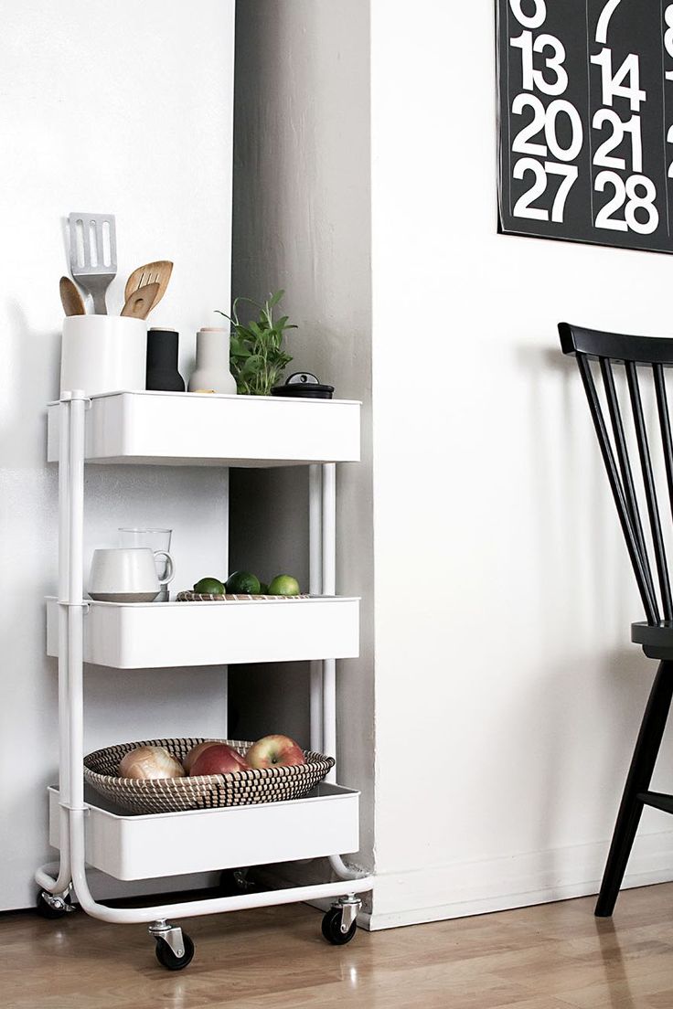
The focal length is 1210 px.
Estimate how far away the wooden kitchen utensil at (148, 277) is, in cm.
203.7
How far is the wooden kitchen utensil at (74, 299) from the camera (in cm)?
201.4
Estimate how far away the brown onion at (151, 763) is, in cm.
183.7
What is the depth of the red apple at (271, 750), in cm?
189.6
